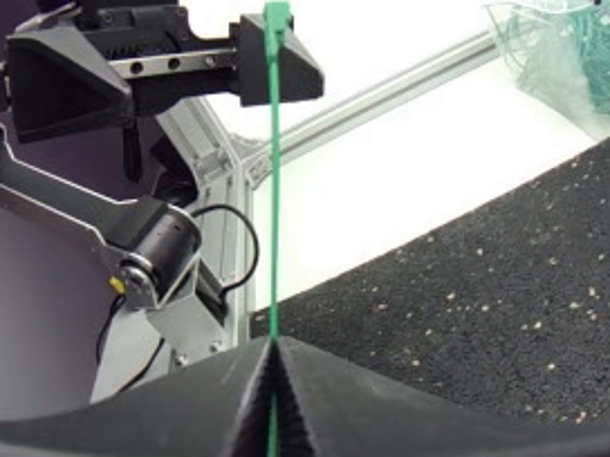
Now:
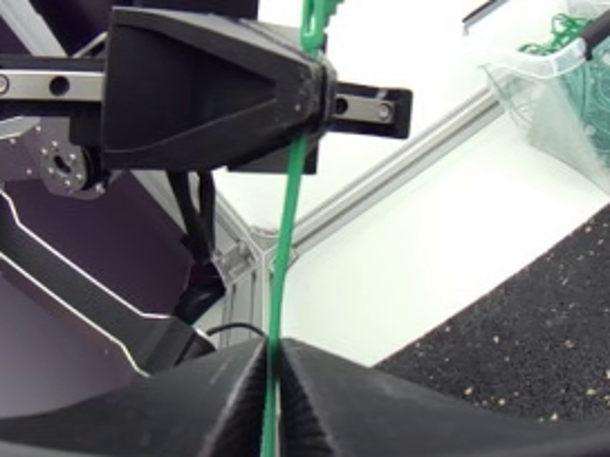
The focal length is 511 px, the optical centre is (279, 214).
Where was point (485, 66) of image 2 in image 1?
[489, 6]
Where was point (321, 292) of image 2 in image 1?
[301, 196]
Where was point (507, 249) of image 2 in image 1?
[492, 176]
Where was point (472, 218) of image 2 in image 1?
[456, 146]
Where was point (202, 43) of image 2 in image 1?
moved
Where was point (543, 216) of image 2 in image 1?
[529, 150]
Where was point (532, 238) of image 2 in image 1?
[517, 168]
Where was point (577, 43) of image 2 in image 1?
out of view
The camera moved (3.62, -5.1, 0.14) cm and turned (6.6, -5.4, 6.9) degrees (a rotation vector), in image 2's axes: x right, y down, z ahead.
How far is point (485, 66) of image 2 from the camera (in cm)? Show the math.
Match in image 1: (489, 6)
Lens distortion: too large to triangulate
Depth by eye ≈ 56.6 cm
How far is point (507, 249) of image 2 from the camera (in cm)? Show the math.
Match in image 1: (492, 176)
Lens distortion: too large to triangulate
Depth by eye ≈ 49.7 cm
